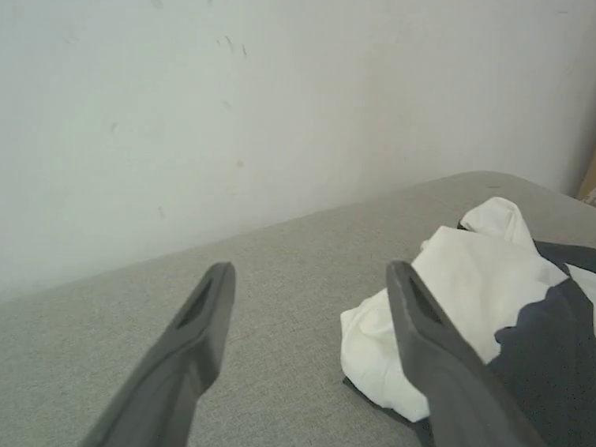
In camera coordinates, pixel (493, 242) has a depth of 293mm.
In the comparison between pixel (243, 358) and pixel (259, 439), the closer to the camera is pixel (259, 439).
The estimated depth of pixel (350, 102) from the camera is 606mm.
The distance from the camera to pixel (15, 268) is 532mm.
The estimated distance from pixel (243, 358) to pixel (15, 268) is 405mm.
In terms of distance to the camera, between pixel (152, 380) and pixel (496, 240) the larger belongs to pixel (496, 240).
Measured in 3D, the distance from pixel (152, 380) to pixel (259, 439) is 210mm.
